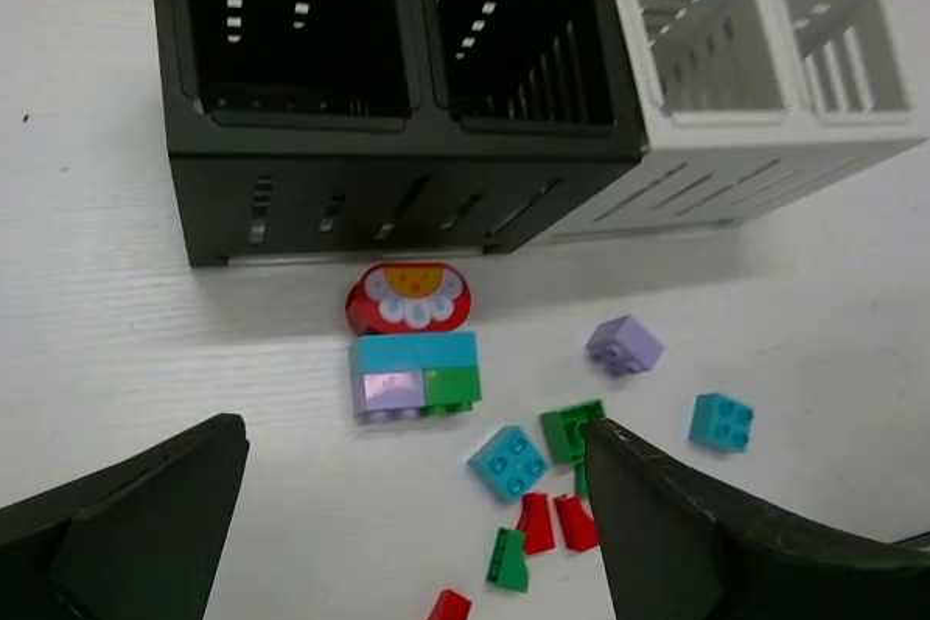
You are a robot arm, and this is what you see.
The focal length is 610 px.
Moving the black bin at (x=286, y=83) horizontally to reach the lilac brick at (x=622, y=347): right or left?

right

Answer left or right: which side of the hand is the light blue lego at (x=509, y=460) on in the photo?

right

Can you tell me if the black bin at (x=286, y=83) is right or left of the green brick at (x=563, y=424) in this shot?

left

